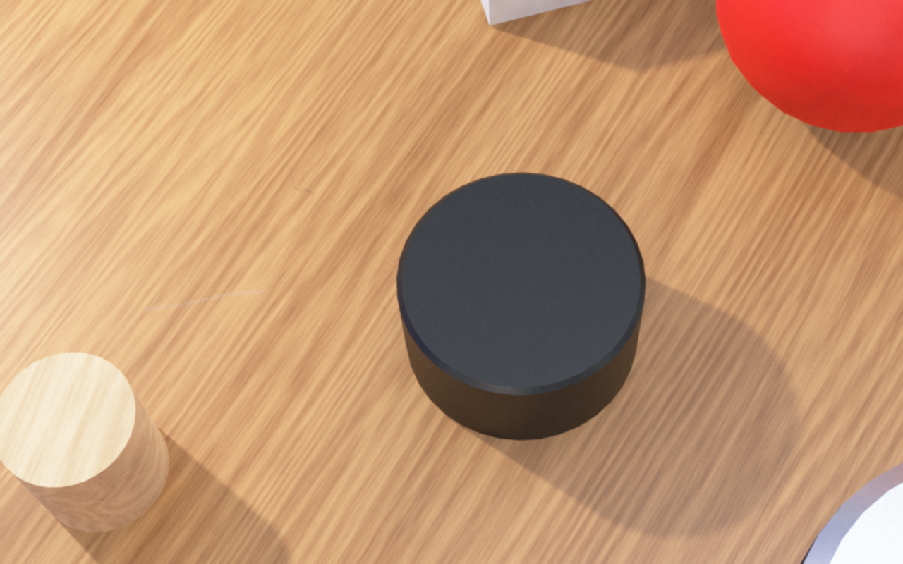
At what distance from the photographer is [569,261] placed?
299 mm

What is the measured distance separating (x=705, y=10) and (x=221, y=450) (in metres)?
0.161

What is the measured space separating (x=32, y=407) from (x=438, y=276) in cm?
8.6

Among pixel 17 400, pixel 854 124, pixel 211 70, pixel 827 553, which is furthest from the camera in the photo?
pixel 211 70

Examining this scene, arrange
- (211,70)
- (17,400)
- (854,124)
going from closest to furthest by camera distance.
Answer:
(17,400) → (854,124) → (211,70)

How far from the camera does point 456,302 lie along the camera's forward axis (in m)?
0.296

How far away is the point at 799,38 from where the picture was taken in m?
0.303

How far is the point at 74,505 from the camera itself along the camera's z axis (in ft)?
0.955

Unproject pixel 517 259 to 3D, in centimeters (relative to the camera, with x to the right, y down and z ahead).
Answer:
(1.4, -0.5, 30.0)

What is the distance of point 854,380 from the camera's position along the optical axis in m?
0.314

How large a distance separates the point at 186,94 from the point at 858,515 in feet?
0.621

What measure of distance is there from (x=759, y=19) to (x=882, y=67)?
0.028 metres

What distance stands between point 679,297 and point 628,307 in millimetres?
35

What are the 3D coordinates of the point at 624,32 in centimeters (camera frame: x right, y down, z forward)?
(4.3, -6.2, 35.9)

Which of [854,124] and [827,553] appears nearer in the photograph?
[827,553]

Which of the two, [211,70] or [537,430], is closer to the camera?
[537,430]

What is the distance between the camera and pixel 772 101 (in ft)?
1.068

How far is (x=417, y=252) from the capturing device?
0.302m

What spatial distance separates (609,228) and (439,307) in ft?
0.130

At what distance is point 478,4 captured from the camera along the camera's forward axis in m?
0.365

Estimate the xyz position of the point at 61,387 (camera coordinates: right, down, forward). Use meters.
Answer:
(-0.078, 0.021, 0.290)

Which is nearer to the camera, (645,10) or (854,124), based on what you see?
(854,124)

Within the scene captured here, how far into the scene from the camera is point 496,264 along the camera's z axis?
30.0 cm
